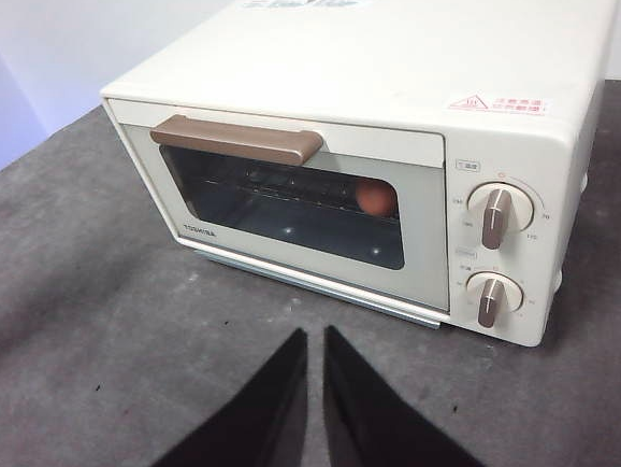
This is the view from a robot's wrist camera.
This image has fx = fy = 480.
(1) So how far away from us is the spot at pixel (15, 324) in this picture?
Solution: Estimated at 512 millimetres.
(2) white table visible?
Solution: No.
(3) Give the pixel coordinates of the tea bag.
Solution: I don't see a tea bag.
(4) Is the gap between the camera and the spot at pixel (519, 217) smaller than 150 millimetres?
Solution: No.
